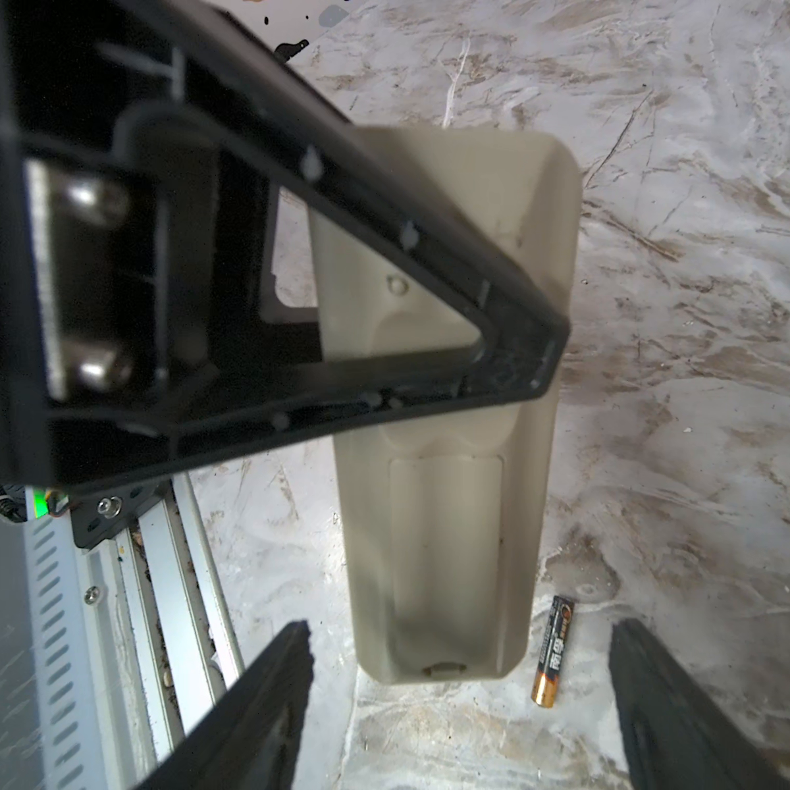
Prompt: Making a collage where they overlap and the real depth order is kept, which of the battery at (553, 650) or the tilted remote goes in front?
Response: The tilted remote

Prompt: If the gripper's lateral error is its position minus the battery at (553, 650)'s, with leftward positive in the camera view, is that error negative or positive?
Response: Positive

